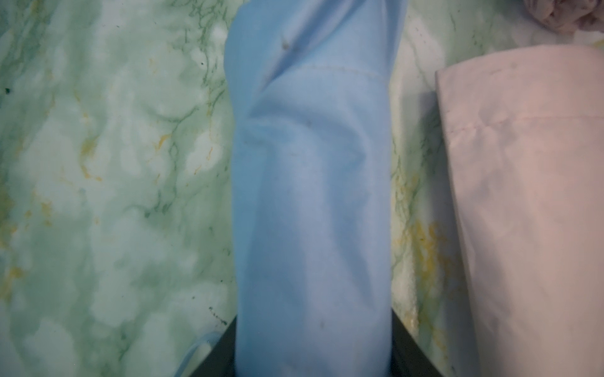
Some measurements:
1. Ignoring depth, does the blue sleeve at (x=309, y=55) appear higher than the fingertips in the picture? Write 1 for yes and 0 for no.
1.
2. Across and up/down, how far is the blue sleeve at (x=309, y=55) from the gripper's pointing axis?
Move 1 mm to the left and 90 mm up.
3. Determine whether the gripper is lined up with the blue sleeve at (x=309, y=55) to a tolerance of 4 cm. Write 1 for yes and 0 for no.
0
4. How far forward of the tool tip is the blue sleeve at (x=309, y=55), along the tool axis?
The blue sleeve at (x=309, y=55) is 10 mm ahead.
